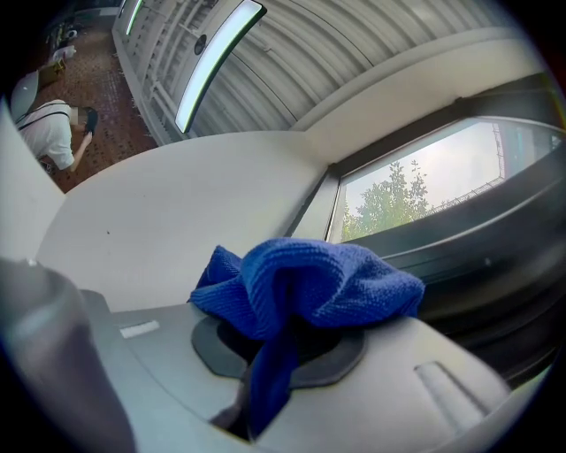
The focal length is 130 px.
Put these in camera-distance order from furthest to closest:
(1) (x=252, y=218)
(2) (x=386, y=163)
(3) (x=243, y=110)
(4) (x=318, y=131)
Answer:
(3) (x=243, y=110) → (4) (x=318, y=131) → (2) (x=386, y=163) → (1) (x=252, y=218)

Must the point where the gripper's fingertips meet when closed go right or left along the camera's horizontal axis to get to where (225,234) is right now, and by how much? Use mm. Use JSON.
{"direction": "left", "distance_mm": 87}

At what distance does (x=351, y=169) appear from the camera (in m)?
0.72

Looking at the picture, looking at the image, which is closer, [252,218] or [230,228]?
[230,228]

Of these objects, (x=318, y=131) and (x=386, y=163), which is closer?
(x=386, y=163)

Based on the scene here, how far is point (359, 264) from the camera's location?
0.219ft

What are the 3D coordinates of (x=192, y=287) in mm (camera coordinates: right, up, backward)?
(-119, -83, -145)

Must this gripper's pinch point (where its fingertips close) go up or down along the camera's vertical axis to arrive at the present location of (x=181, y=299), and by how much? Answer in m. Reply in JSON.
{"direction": "down", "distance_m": 0.041}

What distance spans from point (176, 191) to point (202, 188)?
0.144 feet

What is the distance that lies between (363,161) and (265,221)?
73.8 centimetres

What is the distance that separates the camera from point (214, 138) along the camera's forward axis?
24.0 centimetres

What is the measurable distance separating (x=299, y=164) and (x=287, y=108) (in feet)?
2.72

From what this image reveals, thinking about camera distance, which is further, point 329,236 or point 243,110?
point 243,110

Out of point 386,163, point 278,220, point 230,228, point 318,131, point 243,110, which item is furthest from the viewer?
point 243,110

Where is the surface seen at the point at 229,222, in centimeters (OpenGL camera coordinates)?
(-9.2, 0.3, -21.7)

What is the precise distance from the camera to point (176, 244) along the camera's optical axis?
14.8cm

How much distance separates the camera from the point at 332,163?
31.35 inches

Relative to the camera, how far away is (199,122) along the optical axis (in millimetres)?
1257

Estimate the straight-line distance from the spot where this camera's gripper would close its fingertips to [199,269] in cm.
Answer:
12.1

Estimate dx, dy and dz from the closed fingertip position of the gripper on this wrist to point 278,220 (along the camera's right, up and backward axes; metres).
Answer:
(-0.006, 0.061, -0.198)

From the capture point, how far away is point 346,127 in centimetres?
64.0

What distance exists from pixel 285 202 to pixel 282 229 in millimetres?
82

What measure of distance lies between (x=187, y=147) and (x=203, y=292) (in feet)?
0.82

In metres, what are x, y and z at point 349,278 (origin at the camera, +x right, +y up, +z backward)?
(0.035, -0.028, -0.063)

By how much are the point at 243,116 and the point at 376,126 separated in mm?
1158

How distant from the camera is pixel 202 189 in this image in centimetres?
19.7

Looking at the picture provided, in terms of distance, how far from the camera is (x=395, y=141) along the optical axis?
538mm
